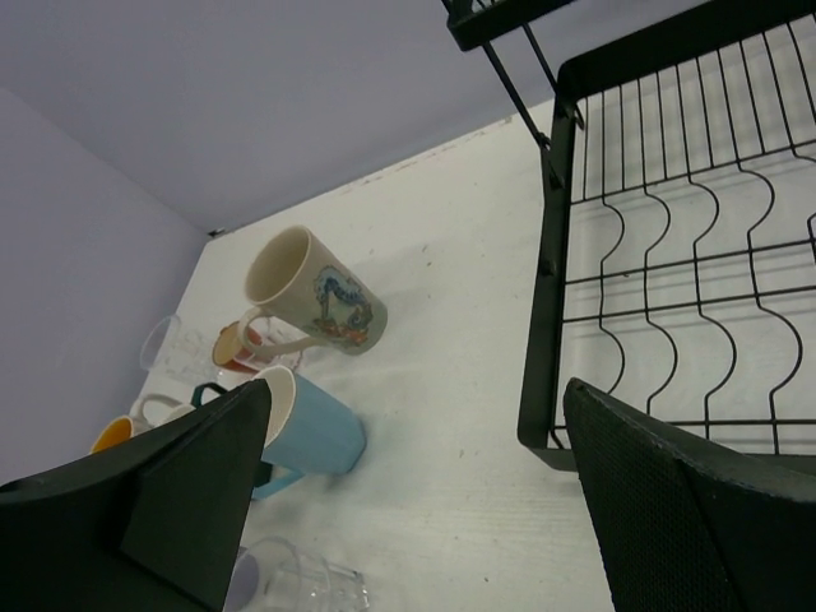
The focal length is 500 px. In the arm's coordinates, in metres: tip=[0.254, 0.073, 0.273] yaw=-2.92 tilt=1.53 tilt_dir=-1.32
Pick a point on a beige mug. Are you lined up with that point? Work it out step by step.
Beige mug: at (298, 283)
Where the gripper would land if it went straight down: (643, 541)
Offset right in the picture ≈ -0.221 m
Offset up in the picture ≈ 0.228 m
Picture right, in the arm's axes = (cos(yaw), sin(yaw)) = (cos(-2.92), sin(-2.92)) = (-0.976, -0.220)
Picture up, in the arm's axes = (-sin(yaw), cos(yaw)) = (0.220, -0.976)
Move = offset right * picture right + offset up * picture up = -0.221 * (-0.976, -0.220) + 0.228 * (0.220, -0.976) = (0.266, -0.174) m
Goal = tip + move = (0.254, 0.073) + (0.266, -0.174) = (0.520, -0.101) m
Length of the move = sqrt(0.266^2 + (-0.174)^2) = 0.318 m
Lined up (within 0.02 m)? 0.318 >= 0.02, so no
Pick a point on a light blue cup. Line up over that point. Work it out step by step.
Light blue cup: at (315, 436)
Where the gripper would land if it went straight down: (643, 541)
Offset right in the picture ≈ -0.235 m
Offset up in the picture ≈ 0.101 m
Picture right, in the arm's axes = (cos(yaw), sin(yaw)) = (cos(-2.92), sin(-2.92)) = (-0.976, -0.220)
Picture up, in the arm's axes = (-sin(yaw), cos(yaw)) = (0.220, -0.976)
Move = offset right * picture right + offset up * picture up = -0.235 * (-0.976, -0.220) + 0.101 * (0.220, -0.976) = (0.252, -0.047) m
Goal = tip + move = (0.254, 0.073) + (0.252, -0.047) = (0.506, 0.026) m
Length of the move = sqrt(0.252^2 + (-0.047)^2) = 0.256 m
Already lined up (within 0.02 m)? 0.256 >= 0.02, so no
